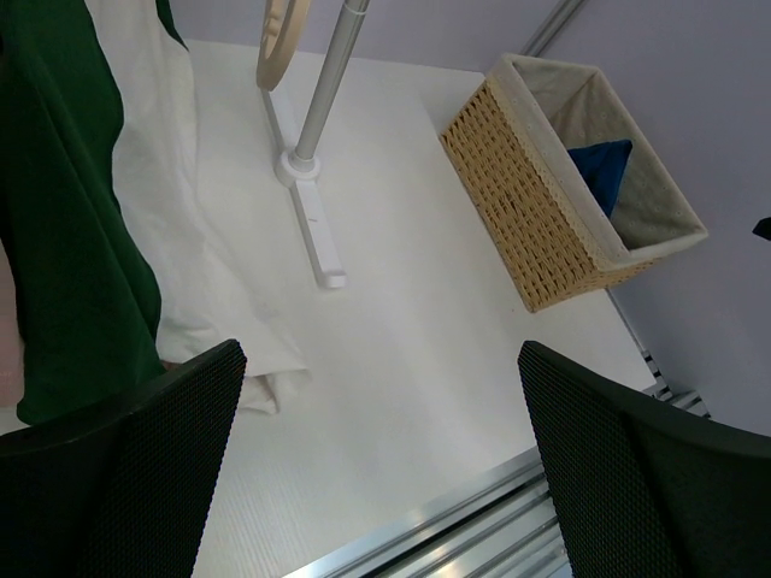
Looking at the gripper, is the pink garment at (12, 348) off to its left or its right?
left
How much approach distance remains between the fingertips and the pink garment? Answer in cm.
4.2
